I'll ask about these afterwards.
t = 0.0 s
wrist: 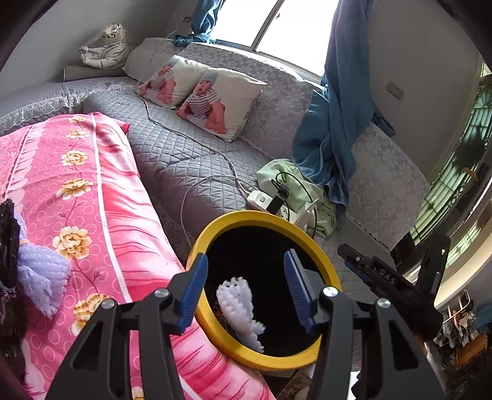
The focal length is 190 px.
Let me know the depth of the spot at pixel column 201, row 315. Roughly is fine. 18cm
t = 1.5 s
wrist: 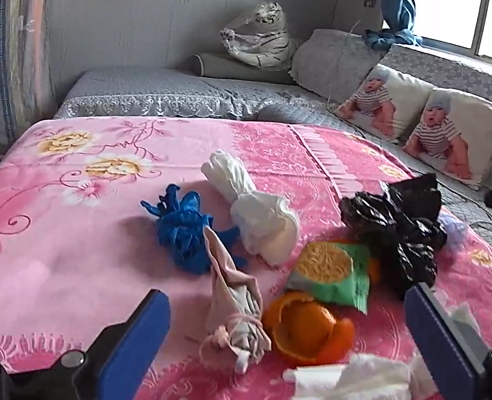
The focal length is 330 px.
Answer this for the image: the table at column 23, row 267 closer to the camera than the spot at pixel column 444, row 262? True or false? true
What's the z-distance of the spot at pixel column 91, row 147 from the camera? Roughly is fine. 48cm
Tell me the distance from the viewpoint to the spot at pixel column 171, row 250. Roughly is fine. 30cm
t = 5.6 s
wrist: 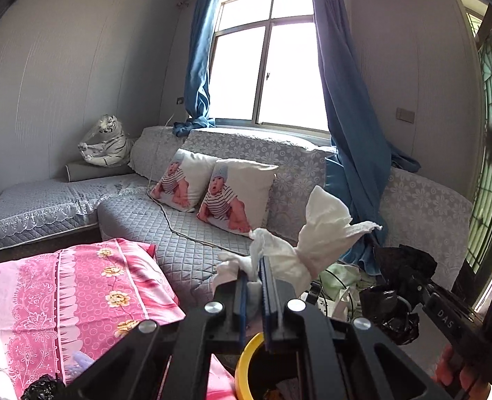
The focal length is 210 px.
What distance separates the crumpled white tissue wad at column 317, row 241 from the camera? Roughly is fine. 13cm
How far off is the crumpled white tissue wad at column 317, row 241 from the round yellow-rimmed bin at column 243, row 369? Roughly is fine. 28cm
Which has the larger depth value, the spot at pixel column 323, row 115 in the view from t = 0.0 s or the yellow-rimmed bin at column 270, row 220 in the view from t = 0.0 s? the spot at pixel column 323, row 115 in the view from t = 0.0 s
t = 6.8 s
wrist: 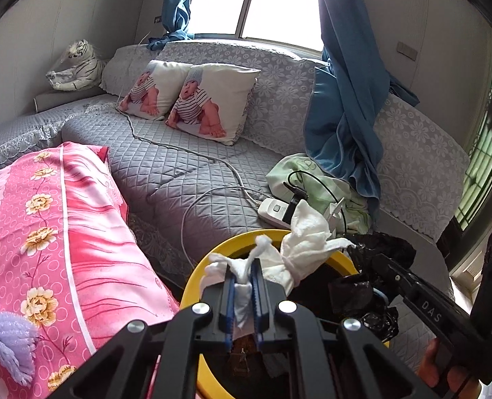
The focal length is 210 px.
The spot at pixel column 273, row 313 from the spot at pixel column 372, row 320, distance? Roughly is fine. 12cm
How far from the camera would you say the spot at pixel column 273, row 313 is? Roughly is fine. 8cm
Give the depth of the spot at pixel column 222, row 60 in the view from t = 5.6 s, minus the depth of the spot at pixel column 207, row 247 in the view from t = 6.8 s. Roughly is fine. 140cm
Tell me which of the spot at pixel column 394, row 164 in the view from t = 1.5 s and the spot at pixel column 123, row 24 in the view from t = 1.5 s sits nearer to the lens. the spot at pixel column 394, row 164 in the view from t = 1.5 s
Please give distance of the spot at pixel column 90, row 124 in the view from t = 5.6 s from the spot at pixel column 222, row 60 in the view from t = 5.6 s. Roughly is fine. 151cm
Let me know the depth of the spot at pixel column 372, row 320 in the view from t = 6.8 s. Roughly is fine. 13cm
